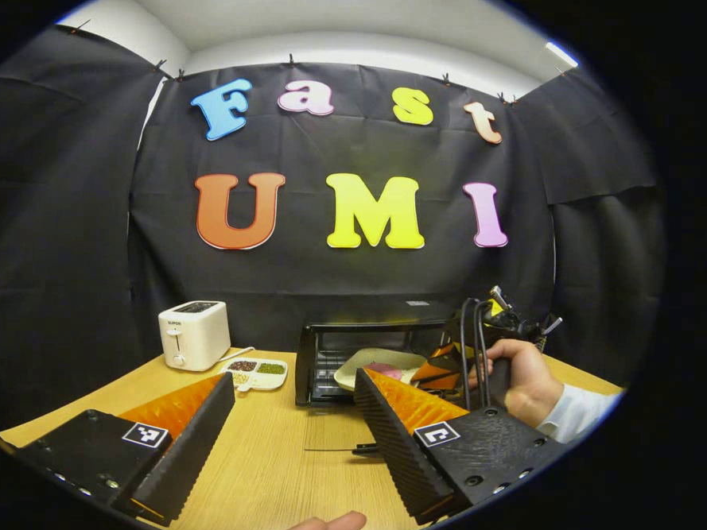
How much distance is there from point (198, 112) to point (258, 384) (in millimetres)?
1086

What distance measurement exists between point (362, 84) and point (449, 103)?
422 mm

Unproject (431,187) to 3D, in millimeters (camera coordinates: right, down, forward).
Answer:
(308, -325, 896)

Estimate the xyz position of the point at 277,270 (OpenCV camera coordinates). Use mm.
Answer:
(-241, 20, 787)

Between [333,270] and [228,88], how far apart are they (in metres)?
0.955

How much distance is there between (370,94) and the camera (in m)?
0.829

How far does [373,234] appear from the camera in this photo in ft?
2.805

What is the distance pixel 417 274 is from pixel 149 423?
86.2 centimetres

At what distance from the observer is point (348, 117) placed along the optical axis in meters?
0.823

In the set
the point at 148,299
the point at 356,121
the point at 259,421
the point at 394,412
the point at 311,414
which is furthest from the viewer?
the point at 356,121

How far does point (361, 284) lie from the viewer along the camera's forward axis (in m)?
0.834

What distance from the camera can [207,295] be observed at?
2.396 feet

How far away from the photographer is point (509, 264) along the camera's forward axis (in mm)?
926

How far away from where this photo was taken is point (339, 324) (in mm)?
394

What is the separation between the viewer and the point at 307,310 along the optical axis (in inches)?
31.41

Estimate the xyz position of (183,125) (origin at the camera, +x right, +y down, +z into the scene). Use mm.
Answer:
(-618, -636, 675)

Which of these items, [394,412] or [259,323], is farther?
[259,323]

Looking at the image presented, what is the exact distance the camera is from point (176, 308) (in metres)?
0.502

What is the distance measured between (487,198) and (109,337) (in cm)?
151.2

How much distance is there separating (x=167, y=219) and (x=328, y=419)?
2.753 ft

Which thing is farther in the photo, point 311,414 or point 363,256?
point 363,256

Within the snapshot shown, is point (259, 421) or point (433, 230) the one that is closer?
point (259, 421)

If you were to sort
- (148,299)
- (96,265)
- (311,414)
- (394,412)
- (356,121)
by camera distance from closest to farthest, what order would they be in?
(394,412)
(311,414)
(96,265)
(148,299)
(356,121)
